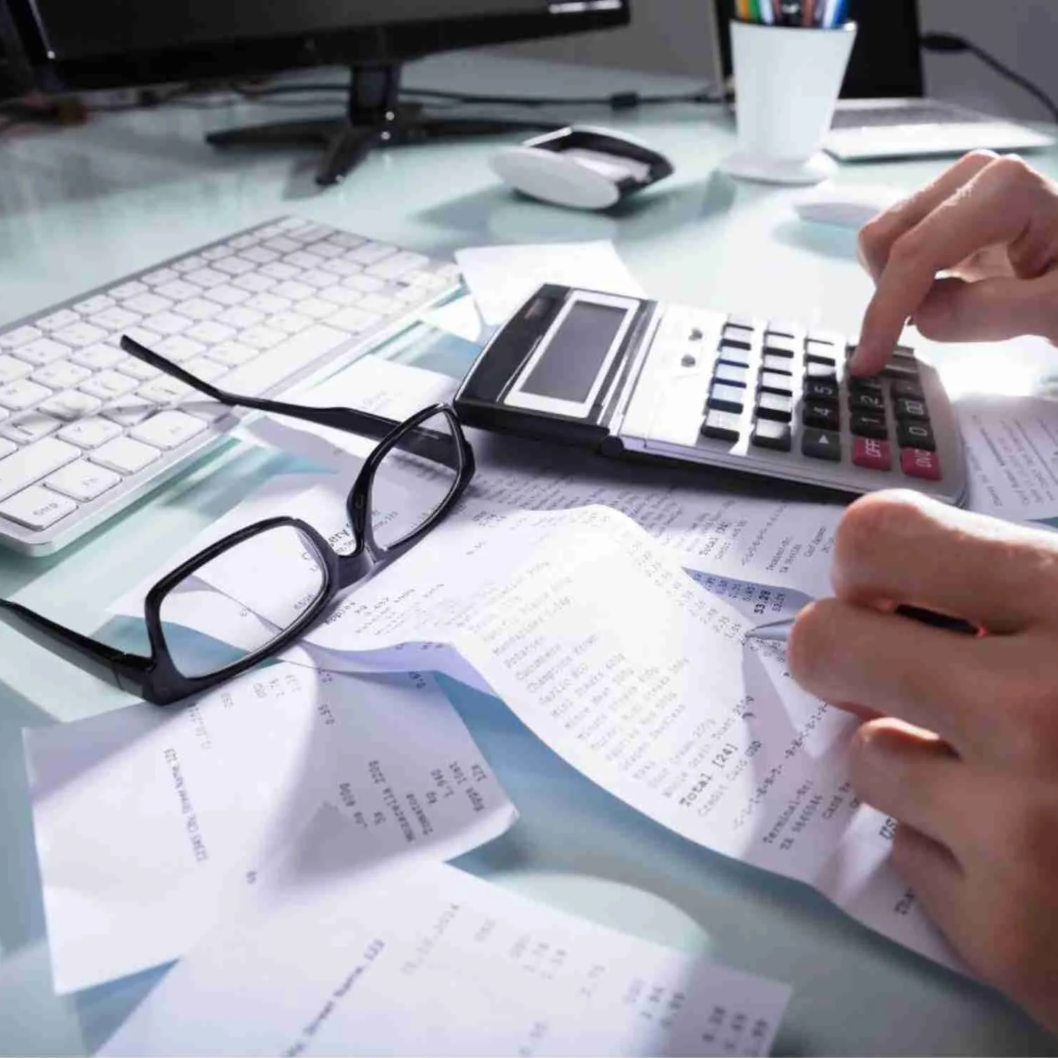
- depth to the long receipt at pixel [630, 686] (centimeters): 28
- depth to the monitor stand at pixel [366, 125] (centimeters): 74
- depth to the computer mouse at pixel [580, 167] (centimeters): 61
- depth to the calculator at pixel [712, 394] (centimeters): 38
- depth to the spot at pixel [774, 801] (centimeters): 26
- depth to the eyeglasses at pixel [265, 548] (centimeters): 32
